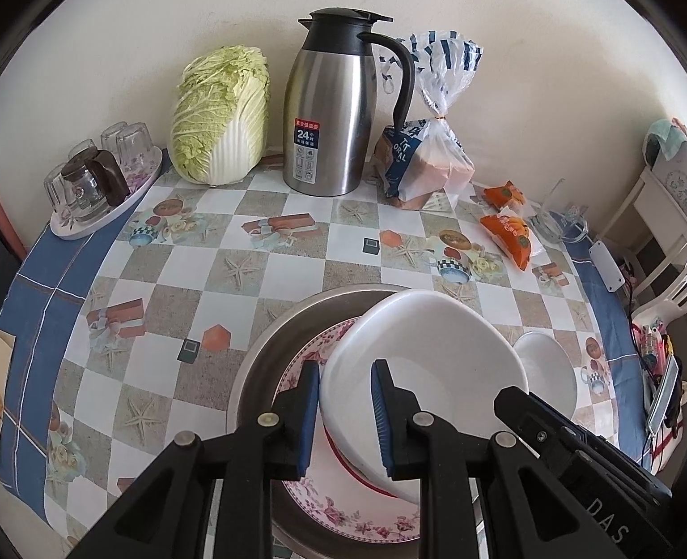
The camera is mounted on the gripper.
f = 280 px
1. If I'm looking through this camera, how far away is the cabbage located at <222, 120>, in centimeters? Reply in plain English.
From the viewpoint of this photo, the cabbage located at <222, 120> is 27.4cm away.
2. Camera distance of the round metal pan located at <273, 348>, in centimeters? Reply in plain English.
The round metal pan located at <273, 348> lies at roughly 19.5cm from the camera.
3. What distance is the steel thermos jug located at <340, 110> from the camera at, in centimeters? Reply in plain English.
The camera sees the steel thermos jug located at <340, 110> at a depth of 29.6cm.
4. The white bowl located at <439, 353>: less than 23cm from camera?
yep
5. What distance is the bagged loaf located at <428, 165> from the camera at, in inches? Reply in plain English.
From the viewpoint of this photo, the bagged loaf located at <428, 165> is 12.5in away.
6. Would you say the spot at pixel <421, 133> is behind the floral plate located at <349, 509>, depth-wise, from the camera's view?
yep
